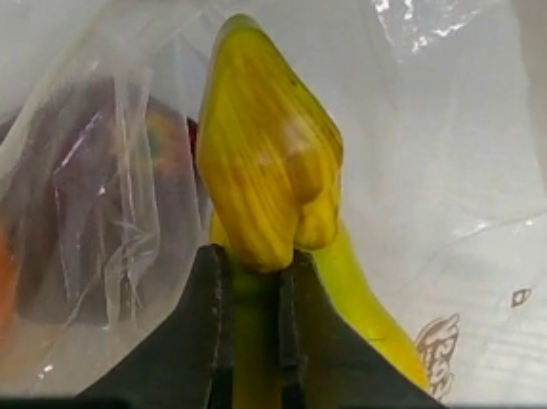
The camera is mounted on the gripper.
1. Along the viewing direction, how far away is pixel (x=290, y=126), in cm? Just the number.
12.6
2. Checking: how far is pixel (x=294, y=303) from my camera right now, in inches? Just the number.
4.4
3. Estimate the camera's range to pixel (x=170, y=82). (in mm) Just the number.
306
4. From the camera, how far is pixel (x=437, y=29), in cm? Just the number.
30.4
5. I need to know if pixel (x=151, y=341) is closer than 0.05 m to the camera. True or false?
False
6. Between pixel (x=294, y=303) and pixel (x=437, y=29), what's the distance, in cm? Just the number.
21.9
